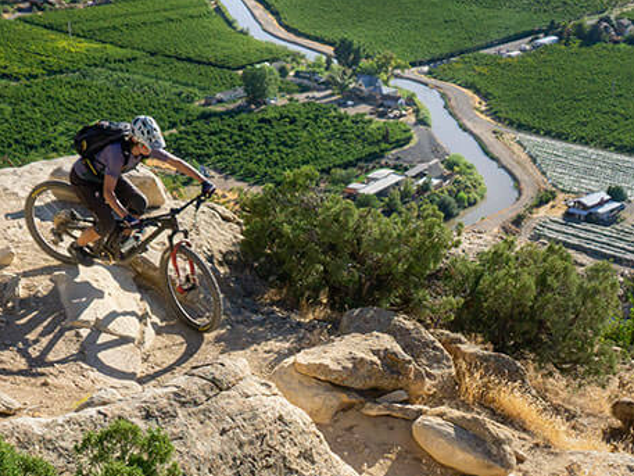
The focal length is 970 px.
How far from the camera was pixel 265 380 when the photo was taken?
32.0ft

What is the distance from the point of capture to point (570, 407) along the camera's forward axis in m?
13.1

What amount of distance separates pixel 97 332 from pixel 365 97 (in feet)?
198

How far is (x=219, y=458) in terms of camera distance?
7990mm

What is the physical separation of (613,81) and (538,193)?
22.4m

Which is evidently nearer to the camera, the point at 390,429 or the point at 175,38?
the point at 390,429

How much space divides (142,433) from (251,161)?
5166cm

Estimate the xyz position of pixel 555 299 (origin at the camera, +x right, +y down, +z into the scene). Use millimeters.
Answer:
(3640, 916, 14649)

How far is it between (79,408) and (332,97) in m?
63.3

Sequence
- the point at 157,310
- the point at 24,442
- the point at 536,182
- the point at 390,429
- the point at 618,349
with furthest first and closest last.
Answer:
the point at 536,182 → the point at 618,349 → the point at 157,310 → the point at 390,429 → the point at 24,442

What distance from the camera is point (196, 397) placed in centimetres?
851

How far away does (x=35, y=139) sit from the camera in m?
56.5

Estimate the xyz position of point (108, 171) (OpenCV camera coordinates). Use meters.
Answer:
(-2.45, -0.80, 11.65)

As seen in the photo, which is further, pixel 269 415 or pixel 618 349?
pixel 618 349

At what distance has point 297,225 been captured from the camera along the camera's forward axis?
14301 mm

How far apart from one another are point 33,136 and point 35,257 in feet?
151

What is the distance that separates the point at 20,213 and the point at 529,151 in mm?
54367

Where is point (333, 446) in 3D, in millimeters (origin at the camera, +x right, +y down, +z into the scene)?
(186, 2130, 10097)

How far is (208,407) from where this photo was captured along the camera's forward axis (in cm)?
838

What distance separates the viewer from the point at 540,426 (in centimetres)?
1127

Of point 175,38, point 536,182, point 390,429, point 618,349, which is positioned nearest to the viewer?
point 390,429

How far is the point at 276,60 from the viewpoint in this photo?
75.6 meters
